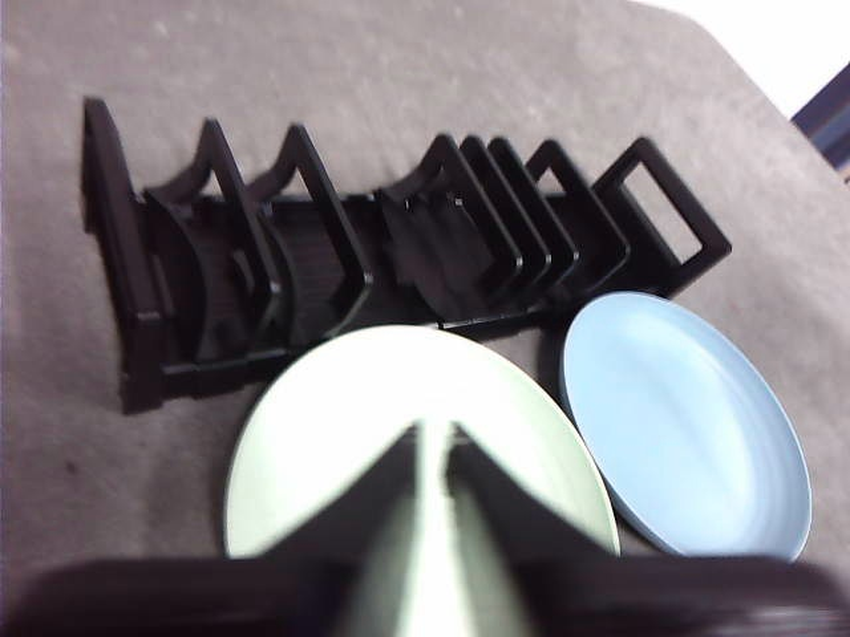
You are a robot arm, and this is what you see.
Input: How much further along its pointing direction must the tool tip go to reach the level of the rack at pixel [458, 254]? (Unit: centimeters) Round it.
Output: Close to 27 cm.
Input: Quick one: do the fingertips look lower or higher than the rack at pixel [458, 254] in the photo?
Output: The fingertips are lower in the photo.
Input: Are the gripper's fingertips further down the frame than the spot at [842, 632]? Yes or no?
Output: No.
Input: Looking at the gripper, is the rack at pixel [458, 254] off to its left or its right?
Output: Right, I think.
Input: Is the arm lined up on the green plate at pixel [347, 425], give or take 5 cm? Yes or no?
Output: no
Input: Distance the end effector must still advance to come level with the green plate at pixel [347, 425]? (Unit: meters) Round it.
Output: Looks like 0.17 m.
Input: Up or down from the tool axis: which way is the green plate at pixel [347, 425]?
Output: Shift down.
